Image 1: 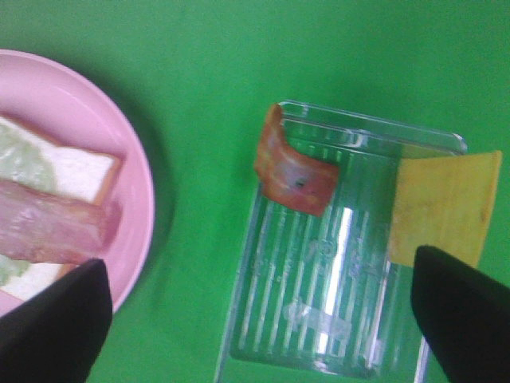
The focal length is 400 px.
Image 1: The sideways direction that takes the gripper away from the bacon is right.
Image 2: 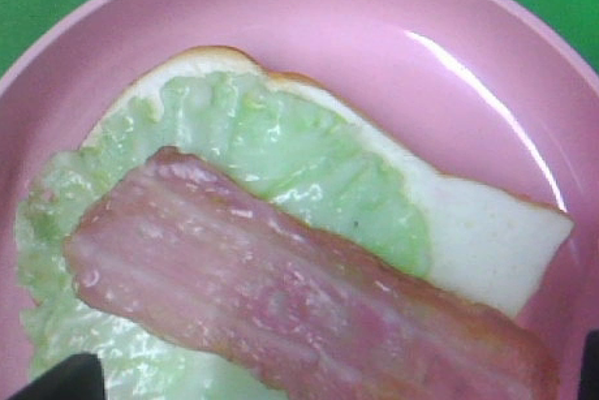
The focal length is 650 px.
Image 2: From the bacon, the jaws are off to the left as seen in the photo.
